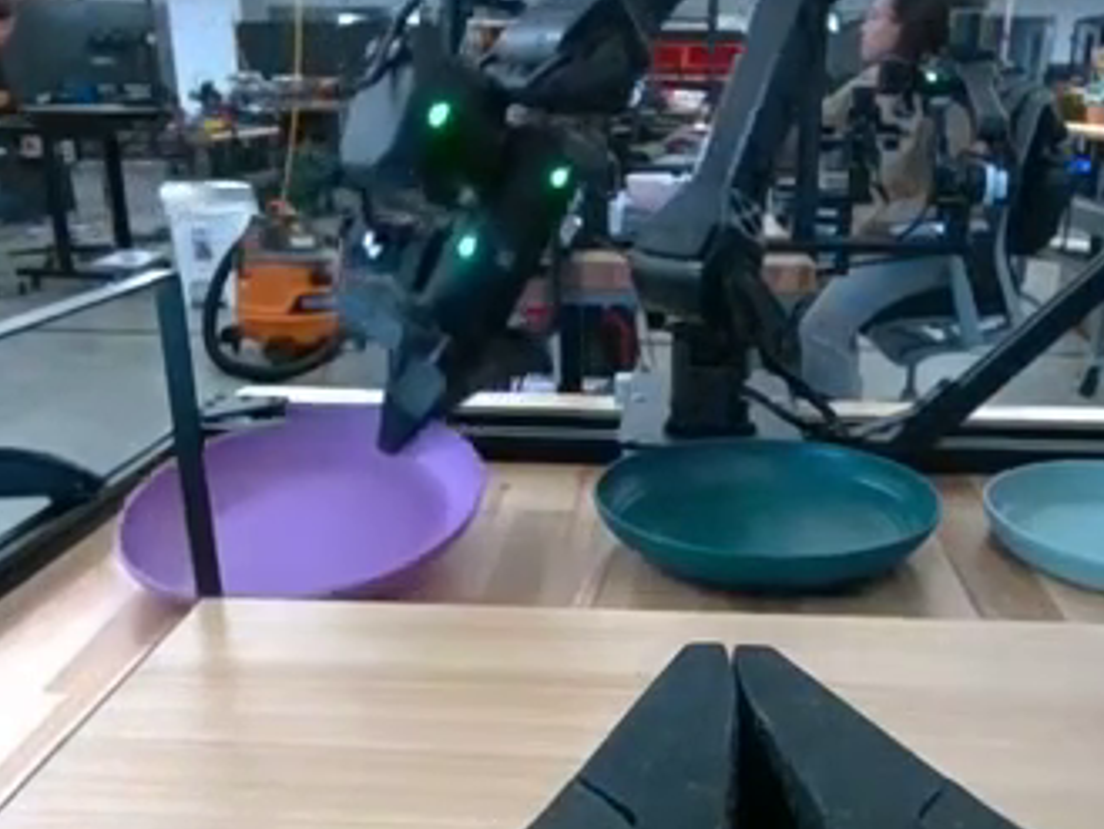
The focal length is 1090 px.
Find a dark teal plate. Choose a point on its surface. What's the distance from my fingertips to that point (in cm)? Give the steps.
Where the fingertips would meet: pixel (741, 695), depth ≈ 11.0 cm
Dark teal plate: pixel (756, 515), depth ≈ 67.1 cm
Forward = object depth − fingertip depth = 67.1 − 11.0 = 56.1 cm
Right of the fingertips ≈ 6.1 cm
Down from the fingertips ≈ -1.3 cm
Straight-line distance = √(forward² + right² + down²) = √(56.1² + 6.1² + (-1.3)²) = 56.4 cm
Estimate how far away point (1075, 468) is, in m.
0.705
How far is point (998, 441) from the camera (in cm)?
76.5
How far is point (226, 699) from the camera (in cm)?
46.3
